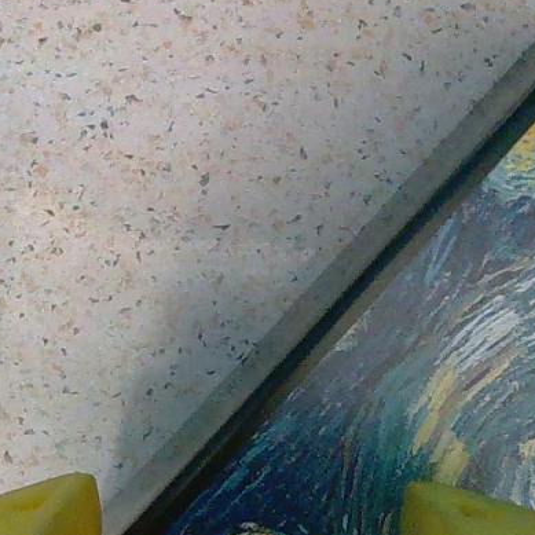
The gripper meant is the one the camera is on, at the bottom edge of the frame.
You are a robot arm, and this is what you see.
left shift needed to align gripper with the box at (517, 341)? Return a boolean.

false

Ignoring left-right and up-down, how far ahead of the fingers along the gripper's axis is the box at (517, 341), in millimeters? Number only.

13

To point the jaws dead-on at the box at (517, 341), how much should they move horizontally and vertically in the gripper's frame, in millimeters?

46 to the right, 26 up

